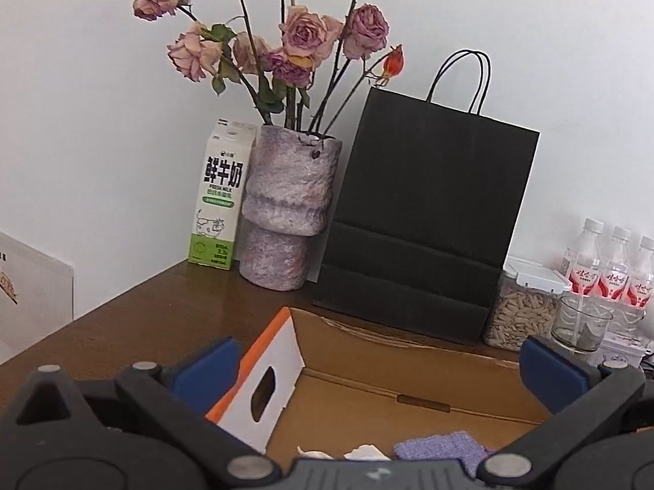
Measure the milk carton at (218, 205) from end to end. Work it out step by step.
True size: about 23.1 cm
Edge pixels: (207, 265), (235, 122)
Size in the image = sqrt((235 - 207)^2 + (265 - 122)^2) = 146 px
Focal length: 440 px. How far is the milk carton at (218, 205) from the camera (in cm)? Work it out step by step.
Depth = focal length * true size / size in the image = 440 * 23.1 / 146 = 69.6 cm
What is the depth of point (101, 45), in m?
0.722
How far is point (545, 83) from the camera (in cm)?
67.6
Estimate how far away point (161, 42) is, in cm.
71.3
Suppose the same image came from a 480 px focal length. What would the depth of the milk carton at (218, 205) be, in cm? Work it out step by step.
Depth = focal length * true size / size in the image = 480 * 23.1 / 146 = 75.9 cm
